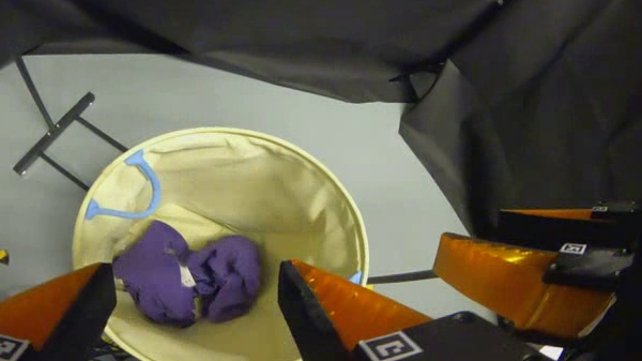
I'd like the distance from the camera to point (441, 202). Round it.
Point (441, 202) sits about 44 in away.

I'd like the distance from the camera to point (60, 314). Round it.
Point (60, 314) sits about 4 in away.

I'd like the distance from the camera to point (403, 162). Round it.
Point (403, 162) sits about 43 in away.

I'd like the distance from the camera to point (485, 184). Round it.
Point (485, 184) sits about 36 in away.

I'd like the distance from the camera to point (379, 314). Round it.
Point (379, 314) sits about 5 in away.

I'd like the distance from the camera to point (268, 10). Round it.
Point (268, 10) sits about 27 in away.

